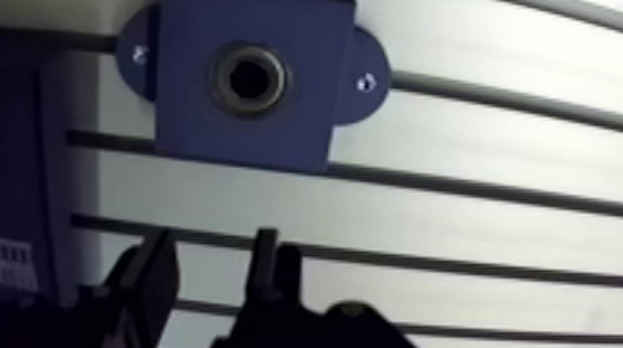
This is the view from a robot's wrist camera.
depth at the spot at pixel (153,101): 25 centimeters
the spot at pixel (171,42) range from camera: 23 centimeters
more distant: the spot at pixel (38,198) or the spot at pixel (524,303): the spot at pixel (524,303)
